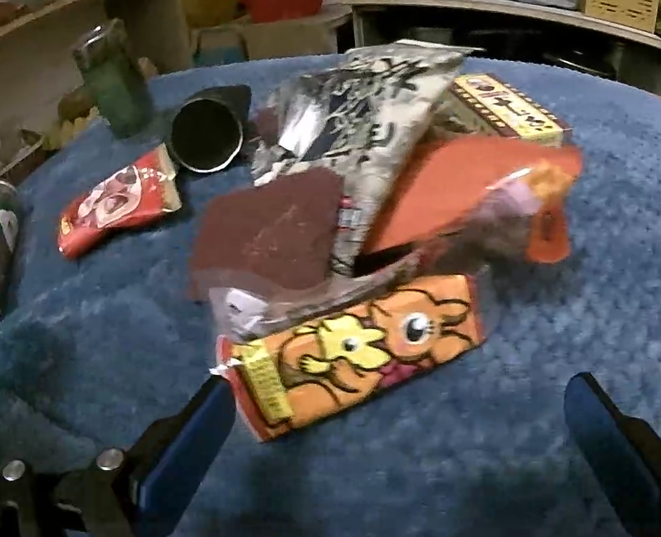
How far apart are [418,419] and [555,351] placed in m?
0.065

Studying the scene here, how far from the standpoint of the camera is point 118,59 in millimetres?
300

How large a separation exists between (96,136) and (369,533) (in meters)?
0.487

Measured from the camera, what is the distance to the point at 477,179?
0.127m

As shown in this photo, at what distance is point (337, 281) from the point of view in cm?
14.8

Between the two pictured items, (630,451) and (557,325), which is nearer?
(630,451)

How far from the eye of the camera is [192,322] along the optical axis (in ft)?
0.616

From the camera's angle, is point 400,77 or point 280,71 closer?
point 400,77

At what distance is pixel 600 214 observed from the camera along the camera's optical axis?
0.646 ft

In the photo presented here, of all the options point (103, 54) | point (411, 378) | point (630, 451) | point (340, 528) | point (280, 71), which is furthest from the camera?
point (280, 71)

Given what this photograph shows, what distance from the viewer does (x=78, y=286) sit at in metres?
0.220

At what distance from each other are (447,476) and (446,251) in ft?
0.268

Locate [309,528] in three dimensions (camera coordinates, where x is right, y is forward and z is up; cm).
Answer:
(-1.0, 11.2, -8.5)

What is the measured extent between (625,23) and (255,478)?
0.880m

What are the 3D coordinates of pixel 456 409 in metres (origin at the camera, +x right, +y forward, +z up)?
(0.045, 0.135, -0.052)

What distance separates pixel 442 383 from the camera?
0.472 feet

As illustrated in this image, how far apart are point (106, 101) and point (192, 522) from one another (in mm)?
364

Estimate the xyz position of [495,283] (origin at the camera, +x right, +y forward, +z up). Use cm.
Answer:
(7.7, 17.6, -0.7)

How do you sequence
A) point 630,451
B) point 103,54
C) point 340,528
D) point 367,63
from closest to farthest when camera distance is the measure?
point 630,451 < point 340,528 < point 367,63 < point 103,54

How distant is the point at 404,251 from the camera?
0.148m

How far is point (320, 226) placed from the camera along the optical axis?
0.522 ft

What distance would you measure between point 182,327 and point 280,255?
6.9 centimetres

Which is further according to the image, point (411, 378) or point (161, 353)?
point (161, 353)
